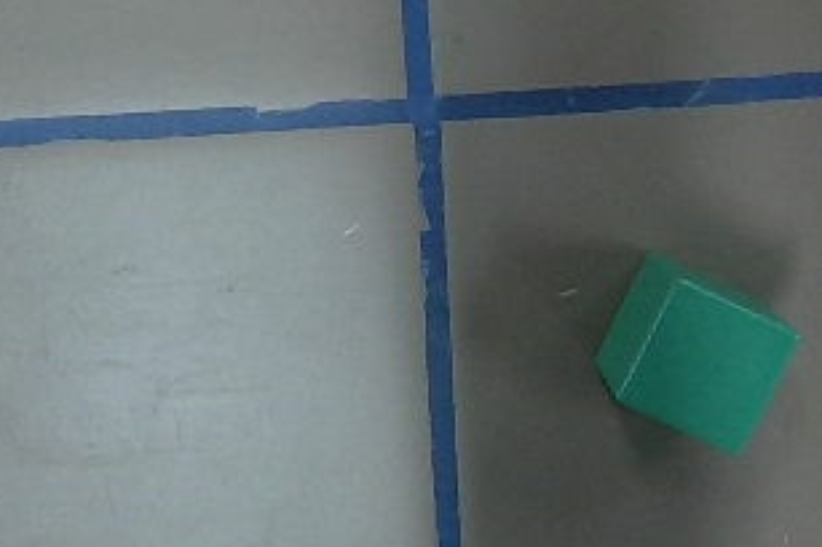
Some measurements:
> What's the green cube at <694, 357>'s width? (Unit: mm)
61
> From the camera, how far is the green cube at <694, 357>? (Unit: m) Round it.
0.43
